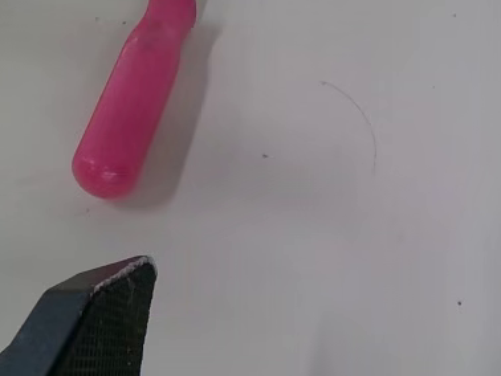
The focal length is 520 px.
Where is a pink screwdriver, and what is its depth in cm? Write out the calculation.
Pixel: (133, 110)
Endpoints: (127, 42), (179, 61)
Size in pixels = sqrt((179 - 127)**2 + (61 - 42)**2) = 55 px
Actual size ~ 1.9 cm
Distance from the camera = focal length * actual size / size in pixels = 520 * 1.9 / 55 = 18.0 cm
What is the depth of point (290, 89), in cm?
20.0
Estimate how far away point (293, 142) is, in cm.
19.2
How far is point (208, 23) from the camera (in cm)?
20.5
